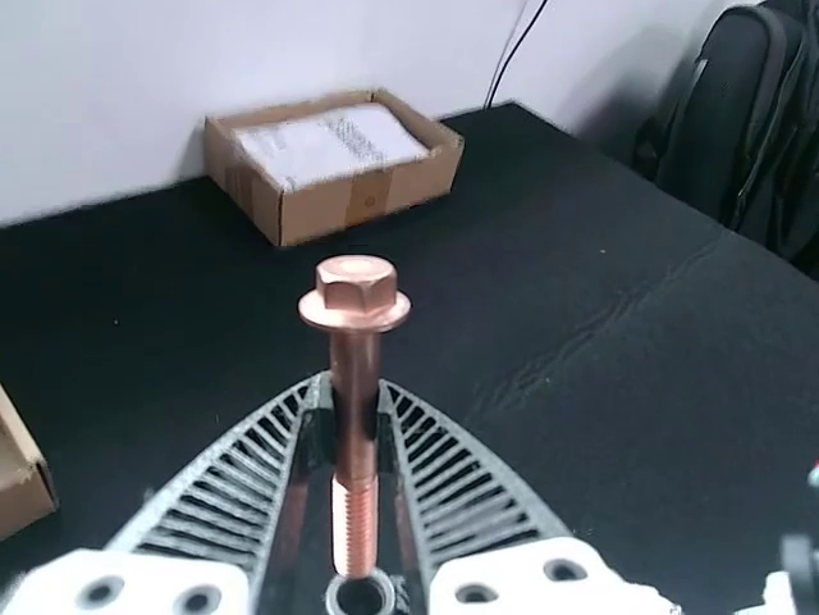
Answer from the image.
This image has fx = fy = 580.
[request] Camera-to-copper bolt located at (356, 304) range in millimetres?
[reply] approximately 113 millimeters
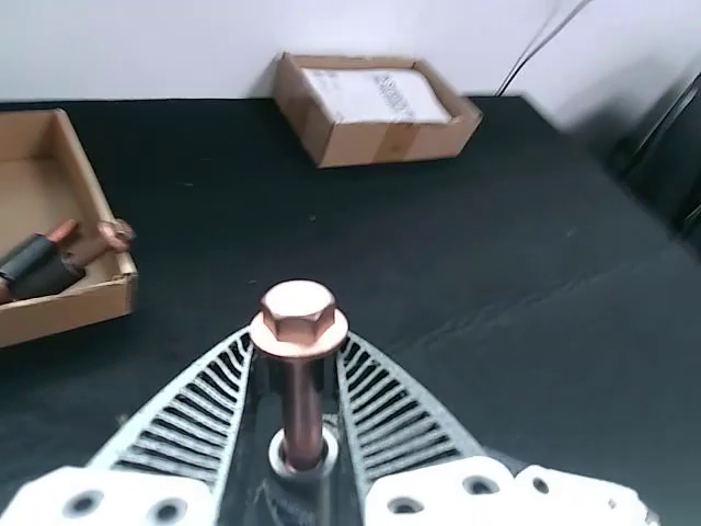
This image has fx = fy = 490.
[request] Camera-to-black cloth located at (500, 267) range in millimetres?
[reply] approximately 439 millimeters
